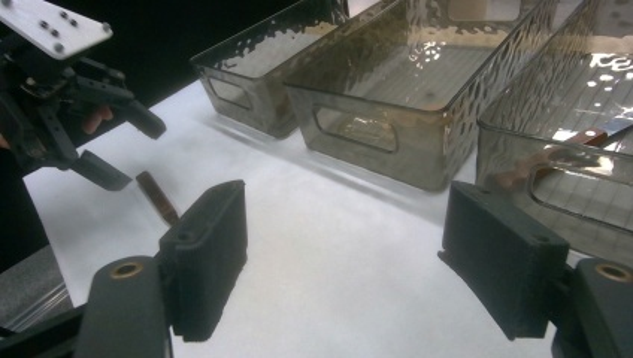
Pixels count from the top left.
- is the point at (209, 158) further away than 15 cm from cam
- Yes
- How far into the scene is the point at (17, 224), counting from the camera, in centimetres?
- About 110.3 cm
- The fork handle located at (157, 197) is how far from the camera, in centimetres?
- About 33.9 cm
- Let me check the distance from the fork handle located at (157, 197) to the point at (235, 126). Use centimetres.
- About 13.1 cm
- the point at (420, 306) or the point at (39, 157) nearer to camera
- The point at (420, 306)
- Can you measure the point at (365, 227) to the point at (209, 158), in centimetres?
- About 21.1 cm
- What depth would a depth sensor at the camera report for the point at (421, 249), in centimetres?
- About 22.3 cm
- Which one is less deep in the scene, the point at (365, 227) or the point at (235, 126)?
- The point at (365, 227)
